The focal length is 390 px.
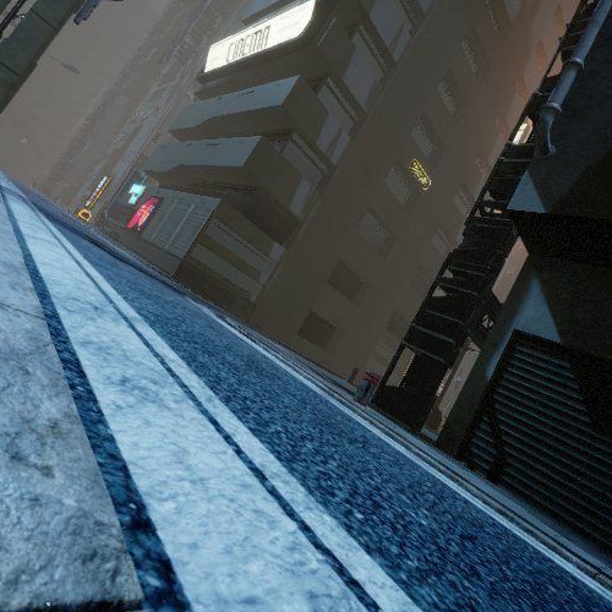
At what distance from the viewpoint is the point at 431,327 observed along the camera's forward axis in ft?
26.9

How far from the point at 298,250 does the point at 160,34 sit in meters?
55.0

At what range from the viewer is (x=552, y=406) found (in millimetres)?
6553

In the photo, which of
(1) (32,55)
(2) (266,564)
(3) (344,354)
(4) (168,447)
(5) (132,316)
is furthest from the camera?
(3) (344,354)

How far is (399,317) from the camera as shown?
24923 mm

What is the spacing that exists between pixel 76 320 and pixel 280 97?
15.7 meters

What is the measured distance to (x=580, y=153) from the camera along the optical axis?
6198mm

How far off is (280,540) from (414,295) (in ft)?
79.7

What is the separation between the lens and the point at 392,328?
2476 centimetres

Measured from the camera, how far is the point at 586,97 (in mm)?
6516

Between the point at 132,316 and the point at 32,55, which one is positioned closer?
the point at 132,316

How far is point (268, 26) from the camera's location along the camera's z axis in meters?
17.9

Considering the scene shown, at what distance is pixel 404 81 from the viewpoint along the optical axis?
18.6 m

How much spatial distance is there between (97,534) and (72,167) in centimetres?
5861

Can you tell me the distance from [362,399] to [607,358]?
3763 millimetres

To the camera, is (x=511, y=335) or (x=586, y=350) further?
(x=511, y=335)

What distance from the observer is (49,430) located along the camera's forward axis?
2.74ft

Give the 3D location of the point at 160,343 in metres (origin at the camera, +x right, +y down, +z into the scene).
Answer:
(-0.91, 0.22, 2.44)

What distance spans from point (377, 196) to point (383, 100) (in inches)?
177

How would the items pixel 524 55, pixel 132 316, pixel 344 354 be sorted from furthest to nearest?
pixel 524 55
pixel 344 354
pixel 132 316

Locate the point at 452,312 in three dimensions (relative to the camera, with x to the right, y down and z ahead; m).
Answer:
(2.91, 0.10, 8.04)

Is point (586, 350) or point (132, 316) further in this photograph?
point (586, 350)

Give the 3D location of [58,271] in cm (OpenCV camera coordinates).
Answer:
(-185, -27, 283)
